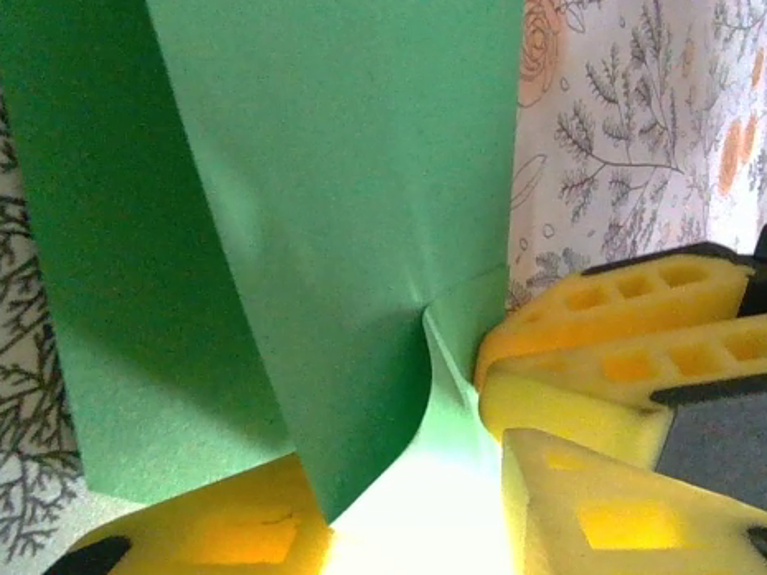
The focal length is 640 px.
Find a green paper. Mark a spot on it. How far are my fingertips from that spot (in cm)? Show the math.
Where the fingertips would meet: pixel (438, 463), depth: about 9.4 cm
Green paper: pixel (169, 388), depth: about 8.1 cm
Ahead = object depth - fingertip depth = 8.1 - 9.4 = -1.3 cm
Right of the fingertips: about -3.4 cm
Down from the fingertips: about -1.4 cm
Distance = sqrt(ahead^2 + right^2 + down^2) = sqrt((-1.3)^2 + (-3.4)^2 + (-1.4)^2) = 3.9 cm
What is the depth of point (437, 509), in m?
0.132
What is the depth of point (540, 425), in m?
0.124
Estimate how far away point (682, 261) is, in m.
0.157
